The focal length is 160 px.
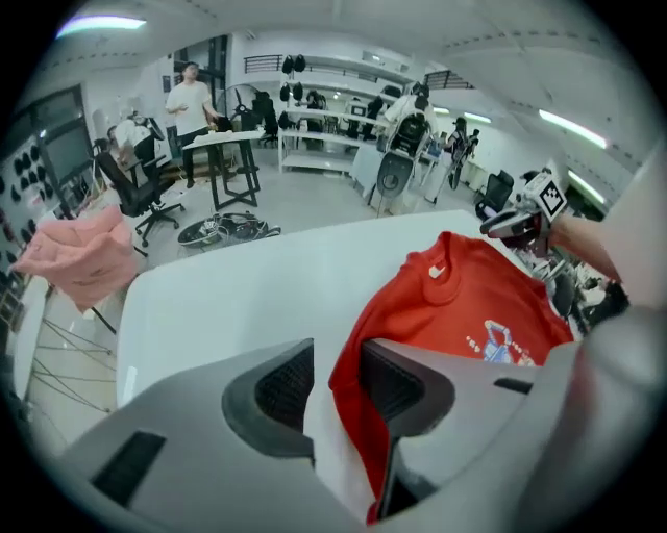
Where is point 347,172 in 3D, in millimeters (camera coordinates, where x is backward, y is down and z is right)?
(-2507, -1573, 191)

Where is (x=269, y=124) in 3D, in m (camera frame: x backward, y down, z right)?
(-2.318, -2.683, -1.297)

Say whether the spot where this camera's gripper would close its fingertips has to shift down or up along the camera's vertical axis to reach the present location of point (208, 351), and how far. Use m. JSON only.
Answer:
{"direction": "down", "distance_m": 0.023}

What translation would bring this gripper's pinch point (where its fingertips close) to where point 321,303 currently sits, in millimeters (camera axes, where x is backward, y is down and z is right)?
(-44, -13, -23)

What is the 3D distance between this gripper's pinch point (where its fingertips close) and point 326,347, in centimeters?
3.1

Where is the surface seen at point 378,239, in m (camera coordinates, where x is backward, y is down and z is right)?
(-0.236, -0.035, 0.065)

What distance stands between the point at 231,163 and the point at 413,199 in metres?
3.391

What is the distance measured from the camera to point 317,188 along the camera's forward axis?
2108mm

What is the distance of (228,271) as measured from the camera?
0.157 m

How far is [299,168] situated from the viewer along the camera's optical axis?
2.610 m

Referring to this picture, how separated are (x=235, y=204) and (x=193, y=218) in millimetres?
494

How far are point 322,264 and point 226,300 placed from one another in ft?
0.364

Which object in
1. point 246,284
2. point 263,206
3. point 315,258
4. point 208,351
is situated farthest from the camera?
point 263,206

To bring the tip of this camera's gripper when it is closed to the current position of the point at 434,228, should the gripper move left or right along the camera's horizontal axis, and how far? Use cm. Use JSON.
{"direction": "right", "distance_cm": 19.8}

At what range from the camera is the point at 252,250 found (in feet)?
0.599

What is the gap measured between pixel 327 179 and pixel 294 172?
61.3cm

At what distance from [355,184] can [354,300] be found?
2556mm

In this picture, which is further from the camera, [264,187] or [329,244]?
[264,187]

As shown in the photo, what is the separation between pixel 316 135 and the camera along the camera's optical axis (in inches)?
78.78

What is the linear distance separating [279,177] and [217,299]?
264.2cm

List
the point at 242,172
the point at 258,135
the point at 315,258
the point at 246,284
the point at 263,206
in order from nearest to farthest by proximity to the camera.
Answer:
1. the point at 246,284
2. the point at 315,258
3. the point at 258,135
4. the point at 263,206
5. the point at 242,172

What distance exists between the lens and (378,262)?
204 millimetres

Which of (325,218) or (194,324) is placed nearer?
(194,324)

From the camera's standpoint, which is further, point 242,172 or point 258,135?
point 242,172

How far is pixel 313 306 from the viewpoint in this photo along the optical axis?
15.0cm

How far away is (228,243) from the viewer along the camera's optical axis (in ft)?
3.619

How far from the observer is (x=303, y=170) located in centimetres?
255.3
